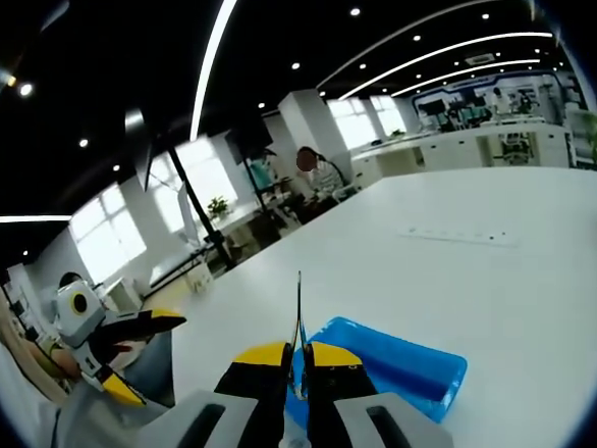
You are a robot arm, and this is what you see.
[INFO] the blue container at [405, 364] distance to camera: 16 cm
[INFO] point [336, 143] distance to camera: 398 cm
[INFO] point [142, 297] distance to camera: 328 cm
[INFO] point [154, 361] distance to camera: 56 cm
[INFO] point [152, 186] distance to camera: 347 cm
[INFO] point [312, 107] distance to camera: 368 cm
